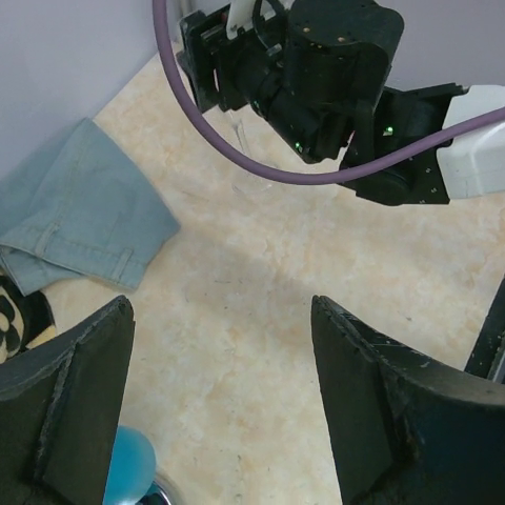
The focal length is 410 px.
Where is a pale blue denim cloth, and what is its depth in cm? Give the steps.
Pixel: (78, 213)
Opposite edges: (13, 278), (143, 175)
Apparent size = √((143 − 13)² + (278 − 175)²) = 166 px
Physical size ≈ 24.5 cm
Depth = focal length × physical size ÷ apparent size = 410 × 24.5 ÷ 166 = 60.5 cm
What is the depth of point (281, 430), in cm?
50.8
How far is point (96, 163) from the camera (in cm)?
64.5
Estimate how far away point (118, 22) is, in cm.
69.0
